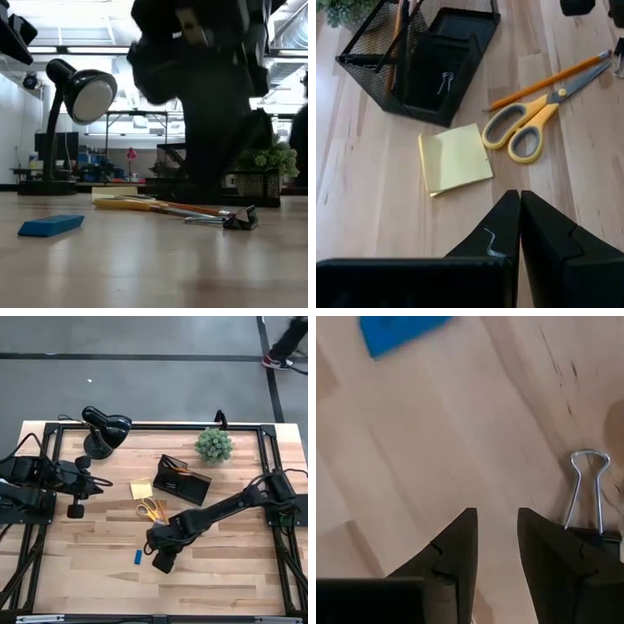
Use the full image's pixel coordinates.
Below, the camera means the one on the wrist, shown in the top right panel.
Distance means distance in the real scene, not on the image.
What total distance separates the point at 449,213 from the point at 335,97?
0.859 feet

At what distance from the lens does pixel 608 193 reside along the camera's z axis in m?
0.28

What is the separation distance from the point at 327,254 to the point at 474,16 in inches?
15.32

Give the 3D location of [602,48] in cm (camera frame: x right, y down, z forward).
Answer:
(18.1, -14.4, 35.9)

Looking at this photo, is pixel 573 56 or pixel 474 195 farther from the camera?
pixel 573 56

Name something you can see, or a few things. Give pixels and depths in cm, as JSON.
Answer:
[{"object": "orange pencil", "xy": [547, 81], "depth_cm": 35.4}]

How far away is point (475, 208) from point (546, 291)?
0.800ft

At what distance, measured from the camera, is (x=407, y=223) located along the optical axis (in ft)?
1.06

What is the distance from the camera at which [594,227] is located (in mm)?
271

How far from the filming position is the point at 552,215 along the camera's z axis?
7.9 centimetres

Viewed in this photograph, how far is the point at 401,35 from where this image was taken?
1.056 ft

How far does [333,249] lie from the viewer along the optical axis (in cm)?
33.2

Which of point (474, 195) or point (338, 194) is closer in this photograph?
point (474, 195)

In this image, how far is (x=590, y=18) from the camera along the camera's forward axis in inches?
15.22

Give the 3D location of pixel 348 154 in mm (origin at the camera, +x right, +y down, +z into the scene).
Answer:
(-159, 1, 385)

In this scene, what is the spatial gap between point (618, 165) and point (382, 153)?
289 mm

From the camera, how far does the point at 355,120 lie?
0.41m
